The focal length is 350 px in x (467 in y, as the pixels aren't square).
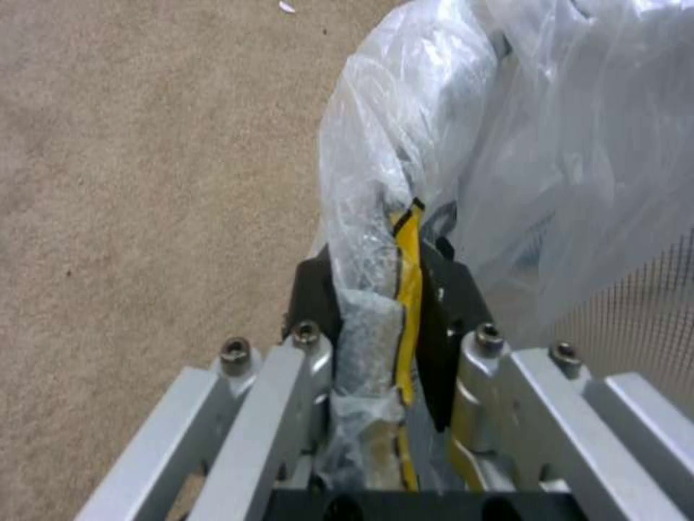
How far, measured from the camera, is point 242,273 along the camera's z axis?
0.346 meters

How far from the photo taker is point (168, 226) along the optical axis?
358 millimetres

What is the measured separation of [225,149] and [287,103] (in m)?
0.083

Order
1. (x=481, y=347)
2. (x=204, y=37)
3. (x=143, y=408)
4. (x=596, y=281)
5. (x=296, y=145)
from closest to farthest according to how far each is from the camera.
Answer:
(x=481, y=347), (x=596, y=281), (x=143, y=408), (x=296, y=145), (x=204, y=37)

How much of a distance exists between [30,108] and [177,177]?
0.638ft

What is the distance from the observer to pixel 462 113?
10.6 cm

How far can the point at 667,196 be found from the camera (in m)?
0.146

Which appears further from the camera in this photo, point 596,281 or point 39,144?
point 39,144

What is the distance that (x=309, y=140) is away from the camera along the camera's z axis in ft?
1.308

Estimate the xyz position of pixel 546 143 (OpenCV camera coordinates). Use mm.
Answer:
(77, -34, 134)

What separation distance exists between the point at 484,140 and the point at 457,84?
0.109 feet

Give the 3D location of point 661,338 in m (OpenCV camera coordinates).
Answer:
(0.153, 0.028, 0.169)

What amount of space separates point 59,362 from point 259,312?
179mm

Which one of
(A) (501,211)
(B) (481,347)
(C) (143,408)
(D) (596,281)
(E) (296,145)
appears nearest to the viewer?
(B) (481,347)

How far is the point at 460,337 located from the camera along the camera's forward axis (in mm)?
87

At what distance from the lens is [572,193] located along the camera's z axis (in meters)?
0.149

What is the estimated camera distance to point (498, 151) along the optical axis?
13.2 centimetres

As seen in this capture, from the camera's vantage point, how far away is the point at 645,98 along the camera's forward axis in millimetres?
131

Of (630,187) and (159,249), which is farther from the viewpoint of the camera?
(159,249)

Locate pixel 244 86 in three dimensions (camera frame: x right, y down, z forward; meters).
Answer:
(-0.124, -0.158, 0.419)

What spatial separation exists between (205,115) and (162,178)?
0.246 ft

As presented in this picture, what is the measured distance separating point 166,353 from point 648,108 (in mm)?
353
